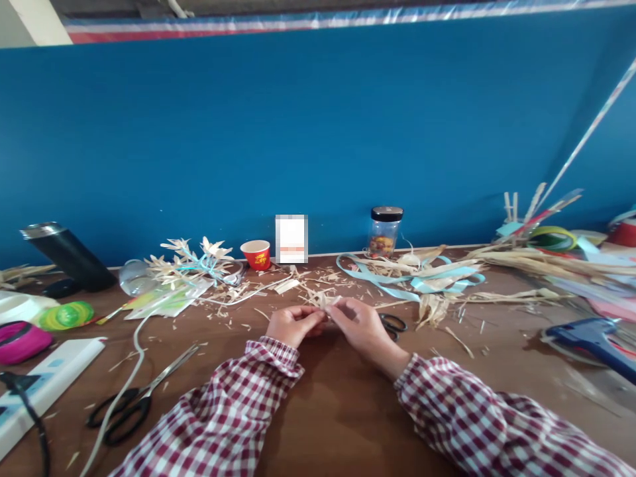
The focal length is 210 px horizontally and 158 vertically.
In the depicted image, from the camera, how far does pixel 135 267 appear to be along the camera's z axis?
0.487 metres

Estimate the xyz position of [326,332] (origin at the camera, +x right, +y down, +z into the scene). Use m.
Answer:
(0.012, 0.218, 0.363)

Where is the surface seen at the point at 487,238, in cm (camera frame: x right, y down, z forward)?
(48.3, 0.0, 63.8)

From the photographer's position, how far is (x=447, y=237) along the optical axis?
2.196ft

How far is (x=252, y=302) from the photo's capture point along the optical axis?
0.427m

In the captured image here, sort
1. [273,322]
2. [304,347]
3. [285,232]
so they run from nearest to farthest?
[273,322], [304,347], [285,232]

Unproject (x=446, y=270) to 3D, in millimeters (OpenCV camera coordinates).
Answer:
(286, 95, 492)

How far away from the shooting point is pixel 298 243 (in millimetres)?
512

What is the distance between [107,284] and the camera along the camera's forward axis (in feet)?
1.586

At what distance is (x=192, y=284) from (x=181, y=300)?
47 millimetres

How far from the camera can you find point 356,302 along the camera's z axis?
343 millimetres

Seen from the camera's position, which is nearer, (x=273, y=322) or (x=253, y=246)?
(x=273, y=322)

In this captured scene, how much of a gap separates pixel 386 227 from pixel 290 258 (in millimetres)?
252

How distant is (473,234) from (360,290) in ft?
1.418

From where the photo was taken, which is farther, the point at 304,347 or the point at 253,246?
the point at 253,246

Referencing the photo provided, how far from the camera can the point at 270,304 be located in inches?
16.66

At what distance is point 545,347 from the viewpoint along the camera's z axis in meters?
0.347

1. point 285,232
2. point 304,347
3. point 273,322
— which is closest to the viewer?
point 273,322

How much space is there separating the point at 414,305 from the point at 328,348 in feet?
0.667

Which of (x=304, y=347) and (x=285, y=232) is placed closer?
(x=304, y=347)

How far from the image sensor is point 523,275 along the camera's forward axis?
519 mm

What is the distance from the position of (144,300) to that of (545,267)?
2.945ft

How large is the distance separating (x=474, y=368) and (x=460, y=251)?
41.1 cm
